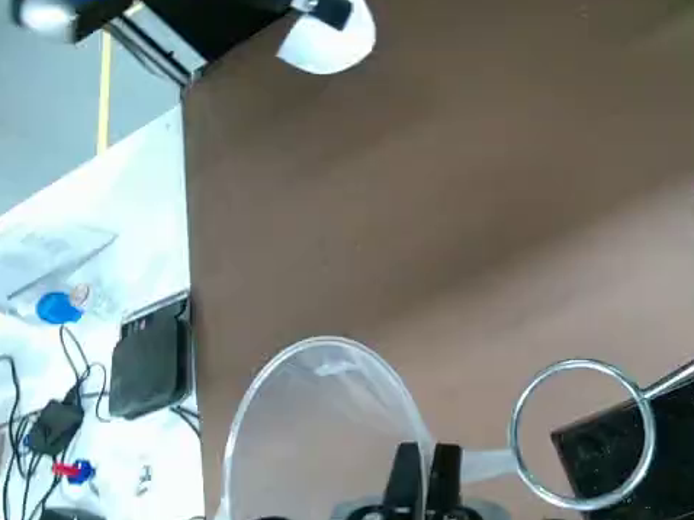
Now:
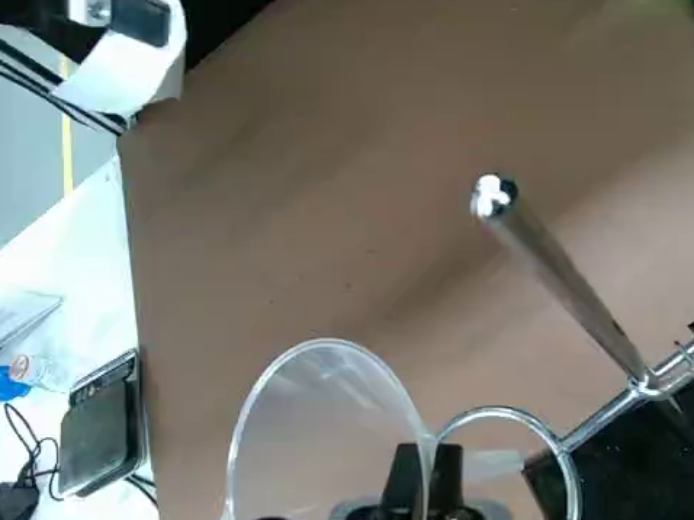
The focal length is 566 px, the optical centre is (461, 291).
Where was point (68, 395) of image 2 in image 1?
[120, 326]
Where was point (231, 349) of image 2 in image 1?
[282, 301]
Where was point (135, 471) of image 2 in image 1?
[181, 403]
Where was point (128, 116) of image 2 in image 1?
[193, 70]
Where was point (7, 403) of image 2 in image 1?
[63, 326]
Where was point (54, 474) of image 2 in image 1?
[101, 396]
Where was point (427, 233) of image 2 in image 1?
[482, 214]
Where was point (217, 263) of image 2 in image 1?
[273, 219]
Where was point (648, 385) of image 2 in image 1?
out of view
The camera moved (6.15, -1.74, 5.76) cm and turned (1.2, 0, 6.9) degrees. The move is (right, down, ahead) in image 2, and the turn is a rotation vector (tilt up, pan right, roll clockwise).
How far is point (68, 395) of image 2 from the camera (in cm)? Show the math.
Same point in image 1: (120, 326)
Lens distortion: small
Without the rotation = (120, 326) rotated by (-1.2, 0, -6.9) degrees = (127, 379)
Disparity in x = 127 − 68 = 59 px
Pixels from centre = 127 − 461 = -334 px
Depth = (focal length × move right − pixels from centre × move ahead) / disparity = (566 × 6.15 − (-334) × 5.76) / 59 = (3480.9 − (-1923.84)) / 59 = 5404.74 / 59 = 91.6 cm
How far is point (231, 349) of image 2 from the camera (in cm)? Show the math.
Same point in image 1: (282, 301)
Lens distortion: small
Without the rotation = (282, 301) rotated by (-1.2, 0, -6.9) degrees = (285, 334)
Disparity in x = 285 − 231 = 54 px
Pixels from centre = 285 − 461 = -176 px
Depth = (focal length × move right − pixels from centre × move ahead) / disparity = (566 × 6.15 − (-176) × 5.76) / 54 = (3480.9 − (-1013.76)) / 54 = 4494.66 / 54 = 83.2 cm
